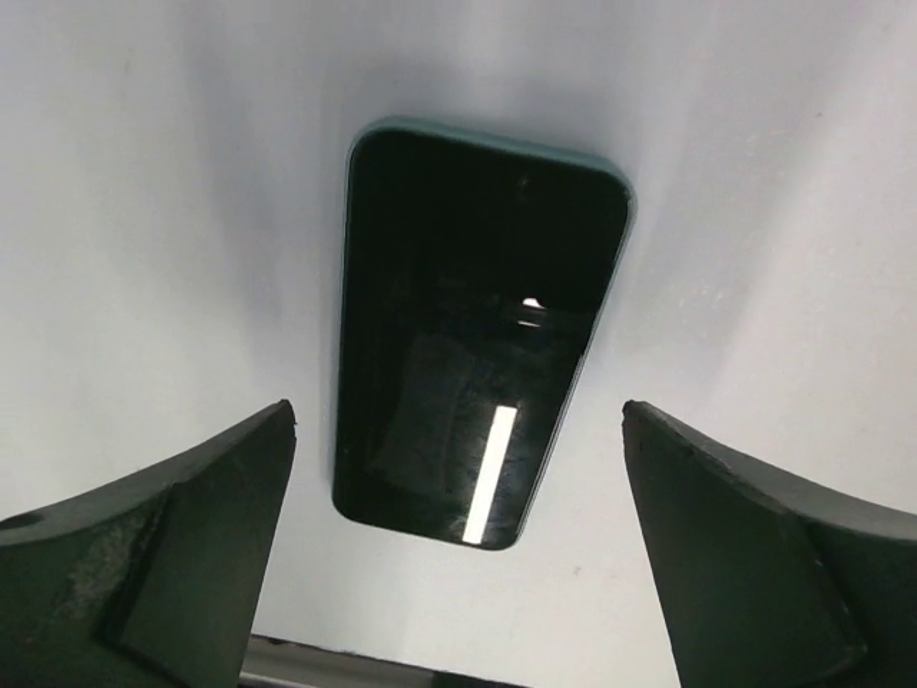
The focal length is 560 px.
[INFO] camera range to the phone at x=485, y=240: 0.14 m
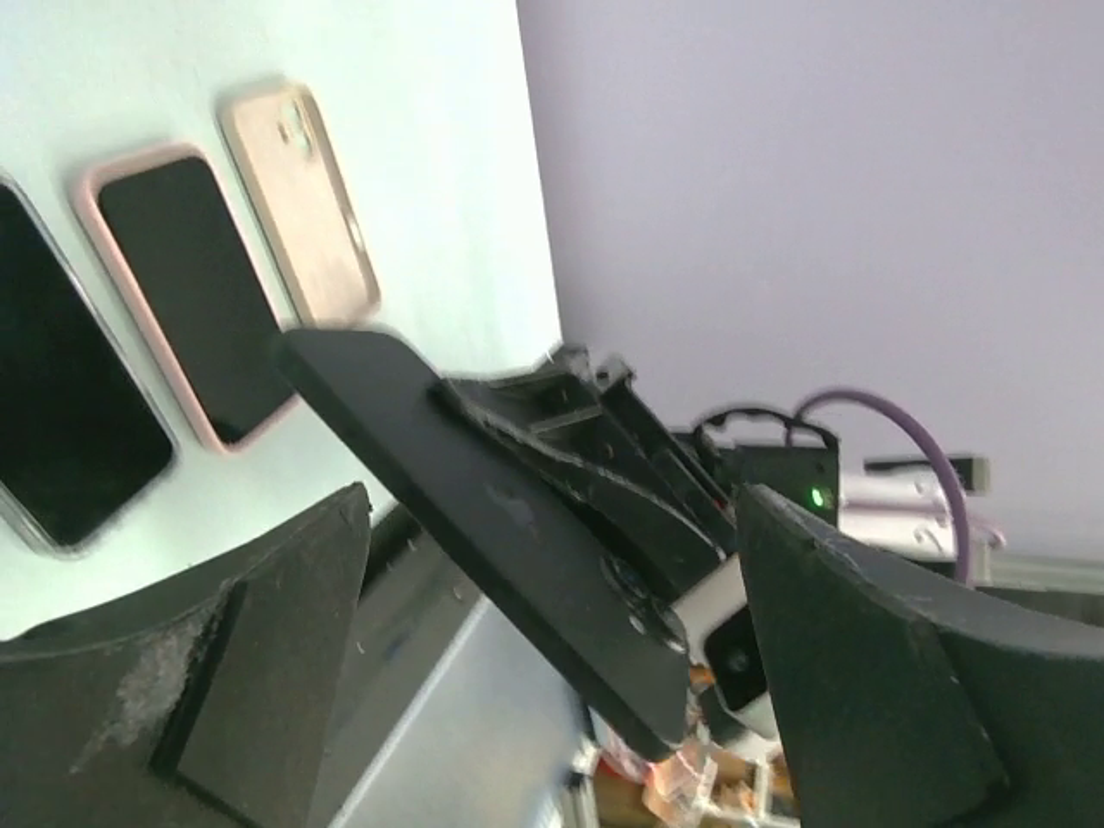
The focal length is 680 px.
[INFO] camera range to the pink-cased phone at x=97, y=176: 0.29 m
